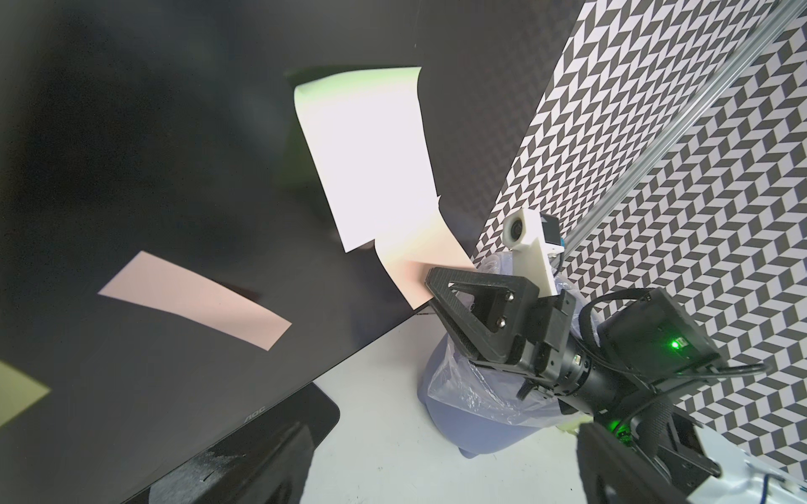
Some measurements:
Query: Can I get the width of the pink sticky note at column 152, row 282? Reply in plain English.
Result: Probably around 2.1 cm.
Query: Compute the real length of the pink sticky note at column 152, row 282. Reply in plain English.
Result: Roughly 9.2 cm.
